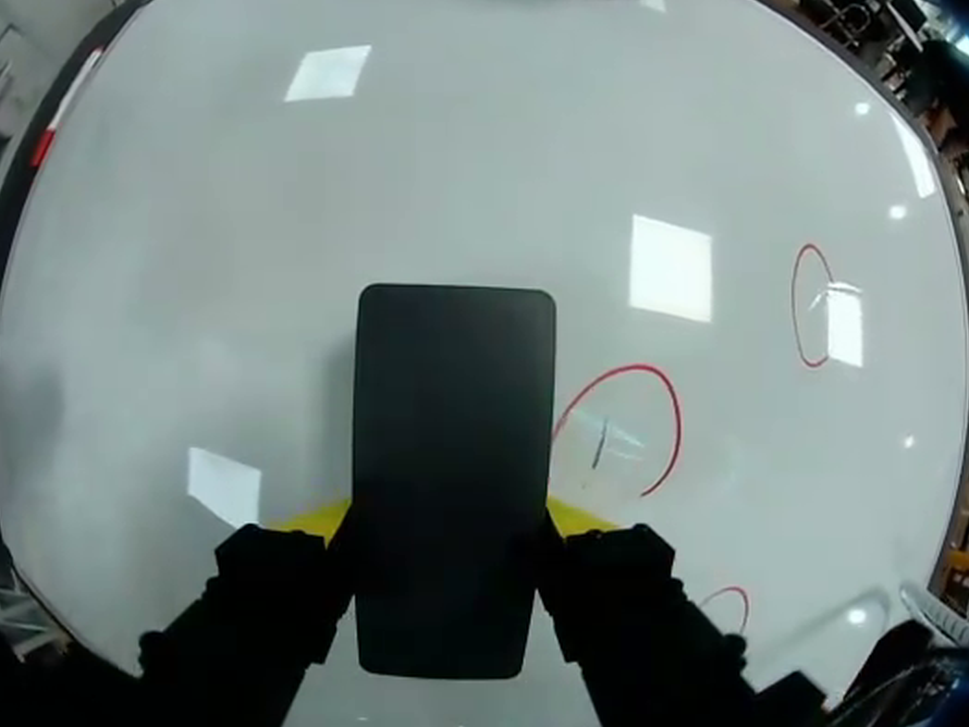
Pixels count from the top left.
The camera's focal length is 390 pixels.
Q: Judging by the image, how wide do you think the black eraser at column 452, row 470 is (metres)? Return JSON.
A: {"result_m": 0.05}
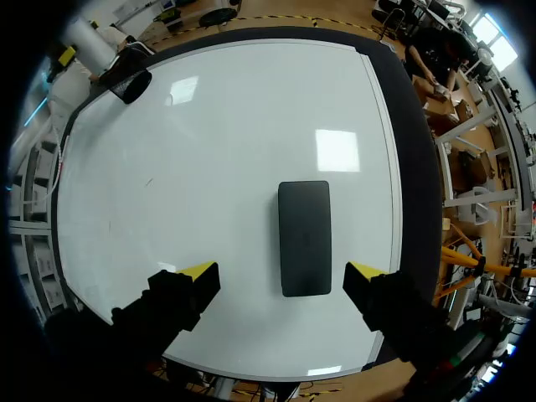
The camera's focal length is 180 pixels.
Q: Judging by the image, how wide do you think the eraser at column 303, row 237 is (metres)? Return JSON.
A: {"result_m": 0.05}
